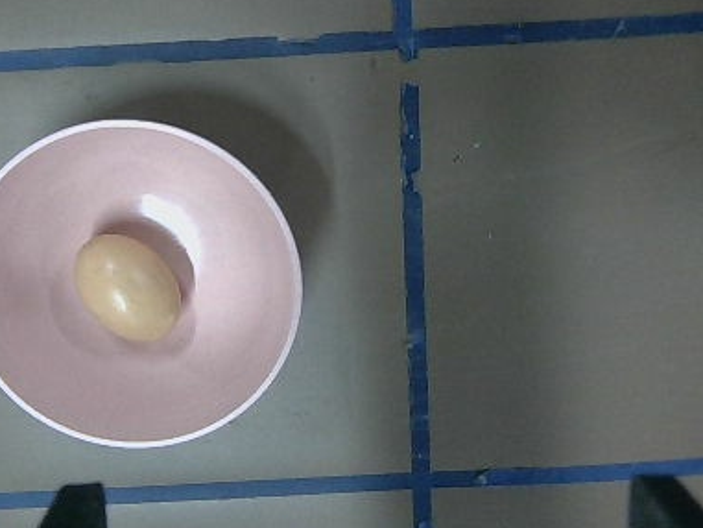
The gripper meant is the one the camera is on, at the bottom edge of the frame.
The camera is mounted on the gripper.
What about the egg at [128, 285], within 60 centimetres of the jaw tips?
Yes.

